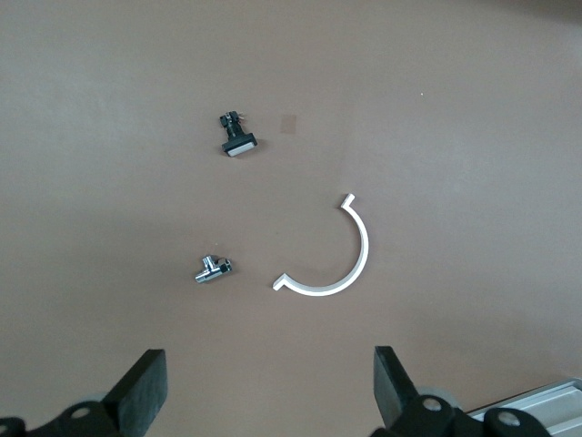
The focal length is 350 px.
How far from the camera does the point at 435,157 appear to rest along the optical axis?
22.13 inches

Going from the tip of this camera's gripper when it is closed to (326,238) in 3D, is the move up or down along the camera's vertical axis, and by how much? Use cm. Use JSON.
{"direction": "up", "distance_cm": 3.5}

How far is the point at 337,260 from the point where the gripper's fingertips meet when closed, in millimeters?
422

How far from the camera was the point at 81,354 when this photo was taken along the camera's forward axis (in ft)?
1.942

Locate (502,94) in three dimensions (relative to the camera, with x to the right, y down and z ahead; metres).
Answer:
(0.330, -0.203, 0.552)

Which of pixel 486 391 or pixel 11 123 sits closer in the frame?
pixel 11 123

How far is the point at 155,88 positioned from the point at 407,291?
1.708ft

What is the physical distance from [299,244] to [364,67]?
296 mm

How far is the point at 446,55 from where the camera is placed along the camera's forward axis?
1.792ft

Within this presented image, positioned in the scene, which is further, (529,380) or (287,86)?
(529,380)

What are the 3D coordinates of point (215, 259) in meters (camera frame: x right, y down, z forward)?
(-0.127, 0.060, 0.576)

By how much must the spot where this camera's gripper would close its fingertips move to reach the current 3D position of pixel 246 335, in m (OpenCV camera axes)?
(-0.068, 0.127, 0.426)

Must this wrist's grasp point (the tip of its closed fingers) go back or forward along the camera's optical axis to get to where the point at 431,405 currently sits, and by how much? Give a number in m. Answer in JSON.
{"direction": "back", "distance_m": 0.062}

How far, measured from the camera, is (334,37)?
0.543 meters

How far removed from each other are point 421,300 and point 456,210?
0.159 metres

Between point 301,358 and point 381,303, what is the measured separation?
16.3 cm

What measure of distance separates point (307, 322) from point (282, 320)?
43mm

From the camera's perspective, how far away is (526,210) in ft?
1.873

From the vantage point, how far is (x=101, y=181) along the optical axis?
56.4 cm

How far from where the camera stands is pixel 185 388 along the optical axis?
0.599 m

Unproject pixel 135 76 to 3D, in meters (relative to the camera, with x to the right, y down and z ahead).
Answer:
(-0.247, -0.228, 0.548)

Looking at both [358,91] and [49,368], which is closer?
[358,91]

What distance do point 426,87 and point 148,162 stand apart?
45.6cm

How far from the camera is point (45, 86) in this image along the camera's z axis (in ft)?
1.800

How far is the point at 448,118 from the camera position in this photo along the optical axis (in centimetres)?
55.6
